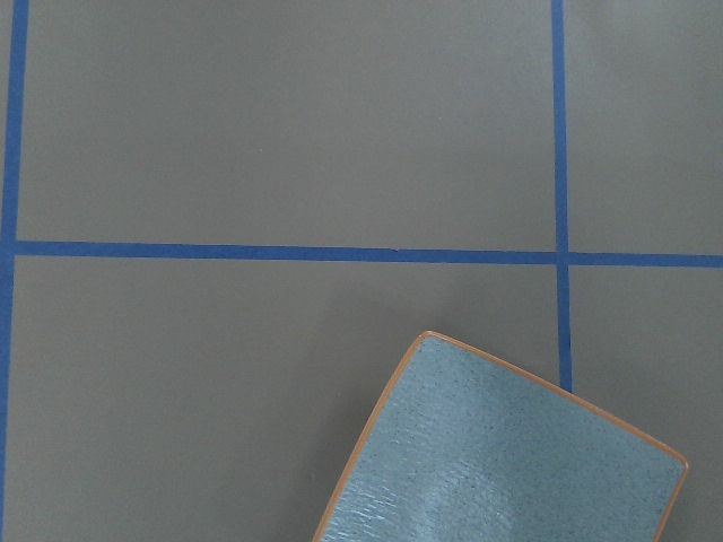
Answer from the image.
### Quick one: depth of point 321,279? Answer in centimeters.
38.7 cm from the camera.

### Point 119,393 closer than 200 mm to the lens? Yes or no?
No

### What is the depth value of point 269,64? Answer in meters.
0.390 m or so.

